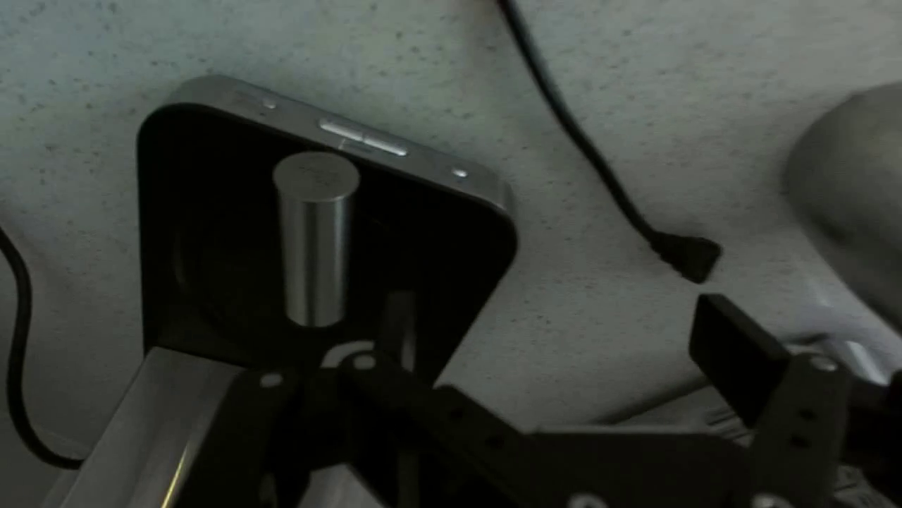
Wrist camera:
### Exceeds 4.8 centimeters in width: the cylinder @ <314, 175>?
Nope.

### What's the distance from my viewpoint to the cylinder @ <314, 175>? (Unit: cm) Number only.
20.8

